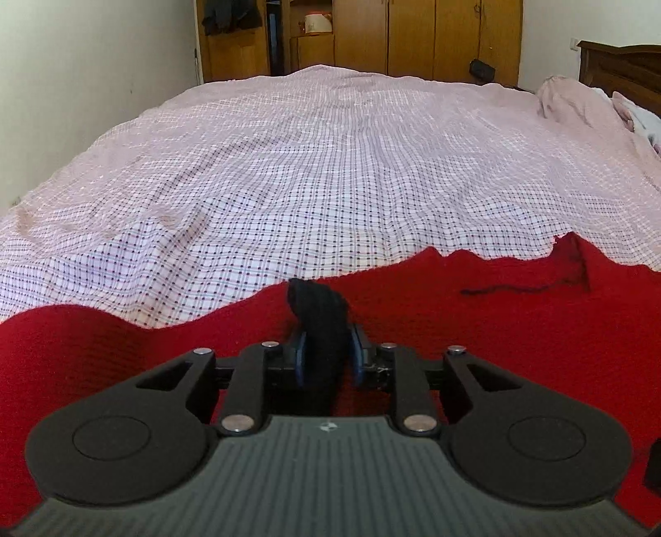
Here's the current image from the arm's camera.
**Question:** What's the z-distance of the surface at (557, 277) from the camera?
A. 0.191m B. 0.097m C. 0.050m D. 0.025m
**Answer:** A. 0.191m

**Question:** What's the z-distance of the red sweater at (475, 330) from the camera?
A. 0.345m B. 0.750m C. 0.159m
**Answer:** C. 0.159m

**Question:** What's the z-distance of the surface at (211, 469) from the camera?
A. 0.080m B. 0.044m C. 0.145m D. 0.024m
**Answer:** B. 0.044m

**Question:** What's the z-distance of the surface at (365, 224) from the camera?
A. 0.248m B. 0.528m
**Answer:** A. 0.248m

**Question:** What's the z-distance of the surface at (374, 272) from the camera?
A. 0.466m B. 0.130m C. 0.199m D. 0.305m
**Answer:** C. 0.199m

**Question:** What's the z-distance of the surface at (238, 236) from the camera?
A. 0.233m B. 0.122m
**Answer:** A. 0.233m

